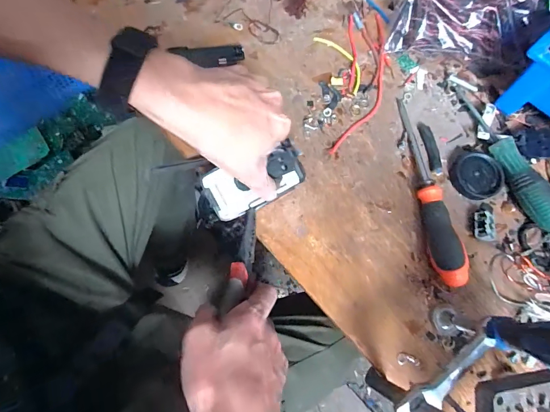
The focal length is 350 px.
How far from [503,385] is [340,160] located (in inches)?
9.71

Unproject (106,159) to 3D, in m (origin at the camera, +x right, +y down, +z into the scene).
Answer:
(-0.260, -0.072, 0.544)

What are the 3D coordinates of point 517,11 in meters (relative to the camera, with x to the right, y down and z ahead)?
(0.283, -0.227, 0.411)

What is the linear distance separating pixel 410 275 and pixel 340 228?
0.281ft

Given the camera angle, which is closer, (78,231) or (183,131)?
(183,131)

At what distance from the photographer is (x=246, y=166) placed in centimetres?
30.6

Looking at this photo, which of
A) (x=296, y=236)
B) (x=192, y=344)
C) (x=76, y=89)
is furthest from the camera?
(x=76, y=89)

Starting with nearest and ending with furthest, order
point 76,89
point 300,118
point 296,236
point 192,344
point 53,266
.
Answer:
point 192,344
point 296,236
point 300,118
point 53,266
point 76,89

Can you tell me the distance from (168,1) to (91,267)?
1.228 feet

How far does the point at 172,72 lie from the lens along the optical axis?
25.4 centimetres

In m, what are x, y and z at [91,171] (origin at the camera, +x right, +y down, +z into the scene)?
(-0.280, -0.052, 0.534)

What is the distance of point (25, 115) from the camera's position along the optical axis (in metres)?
0.95

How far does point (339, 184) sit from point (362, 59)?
0.17m

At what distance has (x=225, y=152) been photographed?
0.961ft

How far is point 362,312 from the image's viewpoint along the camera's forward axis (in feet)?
1.17

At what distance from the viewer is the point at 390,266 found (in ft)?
1.22

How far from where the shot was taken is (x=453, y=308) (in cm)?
35.6

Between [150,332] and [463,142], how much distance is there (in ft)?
1.53

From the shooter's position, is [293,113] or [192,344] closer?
[192,344]

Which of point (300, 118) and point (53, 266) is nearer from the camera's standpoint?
point (300, 118)

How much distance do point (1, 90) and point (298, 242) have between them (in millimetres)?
942

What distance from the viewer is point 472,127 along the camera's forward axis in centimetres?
42.6

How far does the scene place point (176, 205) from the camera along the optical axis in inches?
27.58
